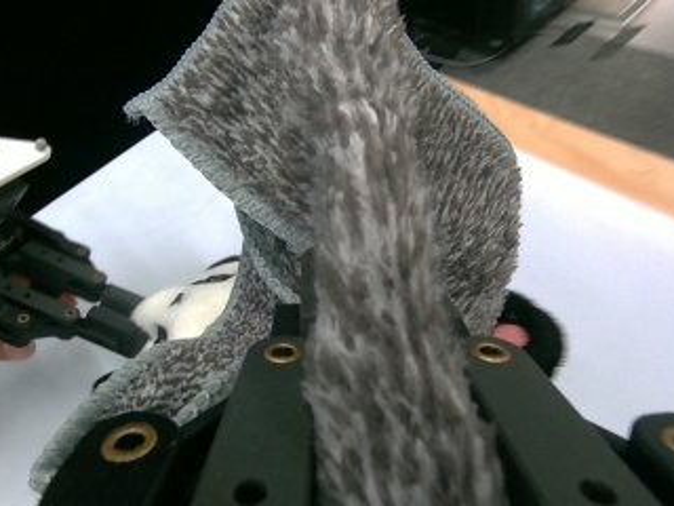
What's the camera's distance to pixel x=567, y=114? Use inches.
Depth: 50.3in.

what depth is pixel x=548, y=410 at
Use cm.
Around 6.4cm.

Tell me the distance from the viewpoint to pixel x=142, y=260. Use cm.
The camera is 40.4cm from pixel x=142, y=260.

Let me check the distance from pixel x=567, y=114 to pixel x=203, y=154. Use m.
About 1.389m apart.

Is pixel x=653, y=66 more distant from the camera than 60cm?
Yes.

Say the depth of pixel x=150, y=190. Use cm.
I'd estimate 45.4cm.

